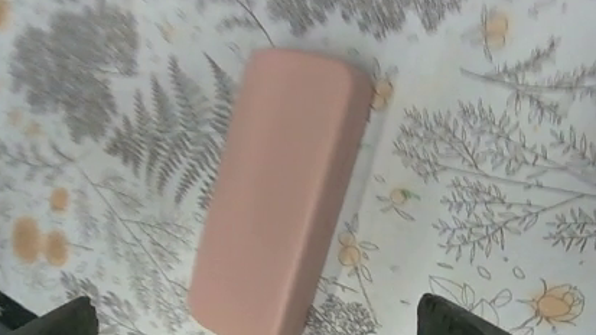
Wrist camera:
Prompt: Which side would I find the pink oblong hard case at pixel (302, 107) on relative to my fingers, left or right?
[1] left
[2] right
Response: [2] right

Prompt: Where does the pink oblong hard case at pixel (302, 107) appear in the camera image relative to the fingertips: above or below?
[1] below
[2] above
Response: [2] above

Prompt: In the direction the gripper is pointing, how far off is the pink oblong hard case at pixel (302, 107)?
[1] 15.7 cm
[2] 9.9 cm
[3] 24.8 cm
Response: [1] 15.7 cm

